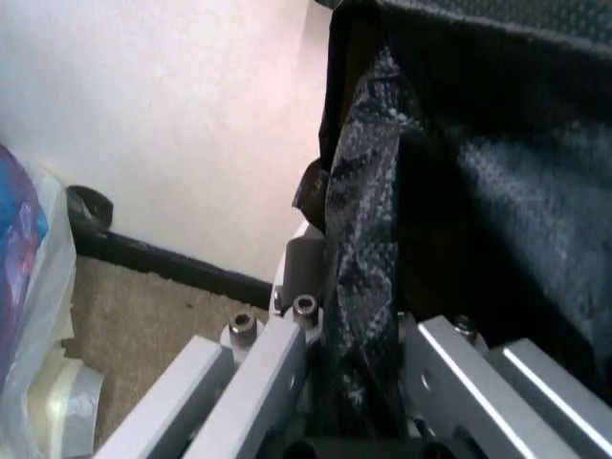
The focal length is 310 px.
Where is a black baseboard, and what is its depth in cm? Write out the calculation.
Pixel: (111, 248)
Edges: (167, 277), (174, 253)
Span in pixels = sqrt((174 - 167)^2 + (277 - 253)^2) = 25 px
Actual span ≈ 4.0 cm
Distance from the camera = focal length * actual span / span in pixels = 310 * 4.0 / 25 = 49.6 cm
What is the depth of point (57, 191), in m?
0.428
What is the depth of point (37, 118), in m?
0.398
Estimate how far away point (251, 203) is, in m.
0.462
